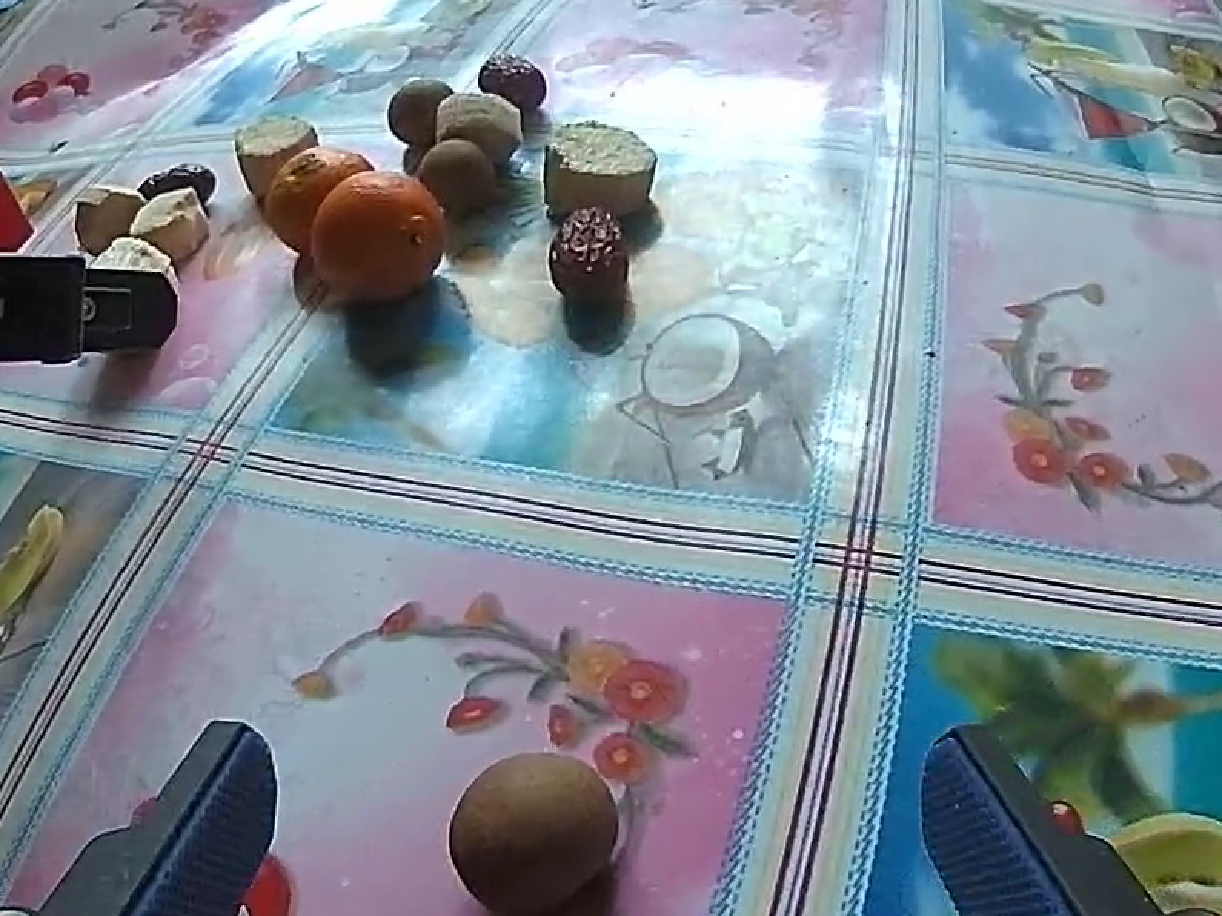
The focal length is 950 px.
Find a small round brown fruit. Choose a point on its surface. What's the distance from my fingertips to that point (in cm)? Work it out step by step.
Where the fingertips would meet: pixel (589, 750), depth ~ 12.9 cm
Small round brown fruit: pixel (535, 821), depth ~ 13.2 cm
Ahead = object depth - fingertip depth = 13.2 - 12.9 = 0.3 cm
Right of the fingertips ~ -0.8 cm
Down from the fingertips ~ 1.2 cm
Straight-line distance = sqrt(ahead**2 + right**2 + down**2) = sqrt(0.3**2 + (-0.8)**2 + 1.2**2) = 1.5 cm
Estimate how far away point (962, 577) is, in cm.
16.7
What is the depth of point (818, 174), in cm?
25.5
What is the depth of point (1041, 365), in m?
0.198
